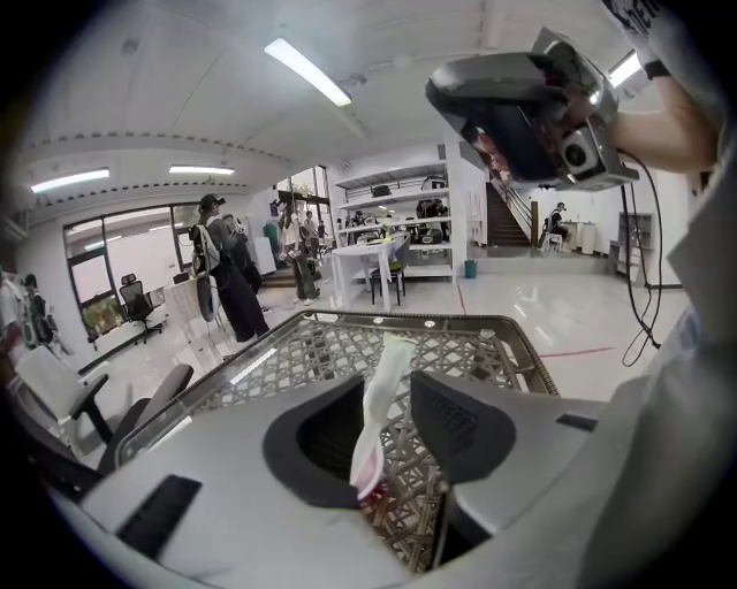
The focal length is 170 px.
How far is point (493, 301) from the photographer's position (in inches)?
76.62

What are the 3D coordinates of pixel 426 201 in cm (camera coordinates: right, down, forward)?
(79.3, -149.4, 268.5)

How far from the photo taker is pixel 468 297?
2.153 meters

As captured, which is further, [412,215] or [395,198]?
[412,215]

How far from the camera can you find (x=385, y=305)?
1936 millimetres

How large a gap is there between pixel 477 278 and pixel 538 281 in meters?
1.119

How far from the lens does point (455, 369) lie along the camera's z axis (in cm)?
28.4

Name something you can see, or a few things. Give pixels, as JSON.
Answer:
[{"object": "white paper-wrapped straw", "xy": [390, 360]}]

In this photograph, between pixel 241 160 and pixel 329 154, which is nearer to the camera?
pixel 241 160

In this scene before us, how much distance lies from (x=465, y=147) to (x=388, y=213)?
263.5cm

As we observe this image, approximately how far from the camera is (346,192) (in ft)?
9.343

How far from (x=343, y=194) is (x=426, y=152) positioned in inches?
83.19

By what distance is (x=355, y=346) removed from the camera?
0.371 m

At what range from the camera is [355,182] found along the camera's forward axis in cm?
257.9

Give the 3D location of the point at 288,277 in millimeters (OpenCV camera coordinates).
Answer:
(-1856, -265, 3318)

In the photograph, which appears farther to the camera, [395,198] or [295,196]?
[295,196]

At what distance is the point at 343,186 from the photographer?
2.703m

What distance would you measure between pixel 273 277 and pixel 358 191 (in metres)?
2.520
